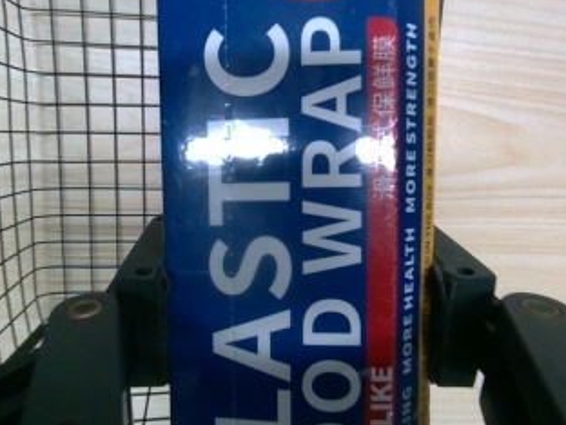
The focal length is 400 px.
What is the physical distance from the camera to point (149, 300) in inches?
2.83

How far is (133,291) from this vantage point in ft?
0.23

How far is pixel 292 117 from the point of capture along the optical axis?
73 millimetres

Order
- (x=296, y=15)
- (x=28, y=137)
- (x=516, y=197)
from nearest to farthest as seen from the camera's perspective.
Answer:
(x=296, y=15) < (x=28, y=137) < (x=516, y=197)

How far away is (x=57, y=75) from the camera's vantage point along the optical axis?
16.8 cm

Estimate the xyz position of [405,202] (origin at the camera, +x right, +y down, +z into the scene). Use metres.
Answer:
(0.023, -0.002, 0.076)

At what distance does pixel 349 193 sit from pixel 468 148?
0.16 m

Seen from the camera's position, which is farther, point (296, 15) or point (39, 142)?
point (39, 142)

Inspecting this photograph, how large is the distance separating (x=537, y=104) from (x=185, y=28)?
0.21 m

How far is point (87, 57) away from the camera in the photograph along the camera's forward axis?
0.17 m

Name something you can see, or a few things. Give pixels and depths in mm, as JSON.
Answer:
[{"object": "plastic wrap box", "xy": [289, 204], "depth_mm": 74}]

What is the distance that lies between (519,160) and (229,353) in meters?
0.20

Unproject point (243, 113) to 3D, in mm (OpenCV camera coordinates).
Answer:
(-7, -18, 73)

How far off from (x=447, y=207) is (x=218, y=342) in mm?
173

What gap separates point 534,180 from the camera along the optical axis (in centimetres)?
22.2

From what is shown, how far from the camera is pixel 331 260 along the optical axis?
75 mm

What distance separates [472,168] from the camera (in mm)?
214

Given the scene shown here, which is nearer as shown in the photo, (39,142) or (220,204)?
(220,204)
